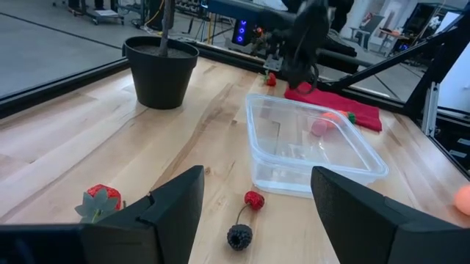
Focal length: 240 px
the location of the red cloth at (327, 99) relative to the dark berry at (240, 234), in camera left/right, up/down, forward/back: 24 cm right, 19 cm up and 42 cm forward
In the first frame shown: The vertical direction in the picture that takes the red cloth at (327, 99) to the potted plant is up.
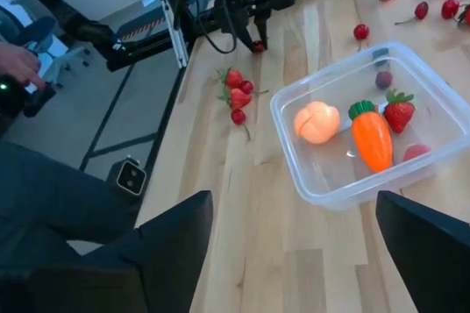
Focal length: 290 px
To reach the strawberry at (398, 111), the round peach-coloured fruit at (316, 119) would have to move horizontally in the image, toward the right.
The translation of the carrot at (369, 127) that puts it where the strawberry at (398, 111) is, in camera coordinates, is 4 cm right, 2 cm up and 1 cm forward.
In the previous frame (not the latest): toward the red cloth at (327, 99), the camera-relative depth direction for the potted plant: farther
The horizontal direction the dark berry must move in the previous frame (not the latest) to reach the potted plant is left.
